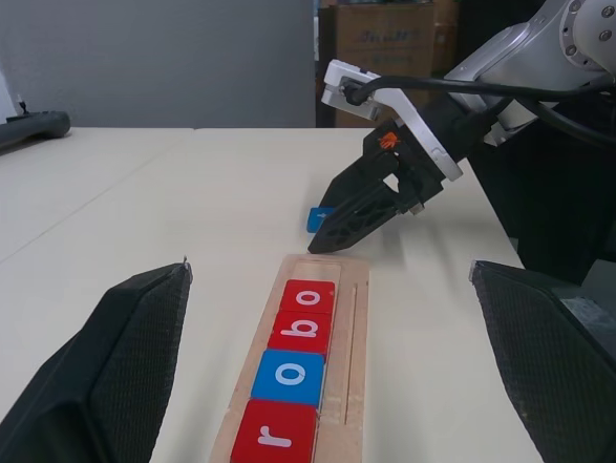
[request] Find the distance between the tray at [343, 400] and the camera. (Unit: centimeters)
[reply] 17.3
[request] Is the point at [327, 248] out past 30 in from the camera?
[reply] Nope.
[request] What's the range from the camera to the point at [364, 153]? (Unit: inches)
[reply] 12.1
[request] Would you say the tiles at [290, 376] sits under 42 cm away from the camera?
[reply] Yep.
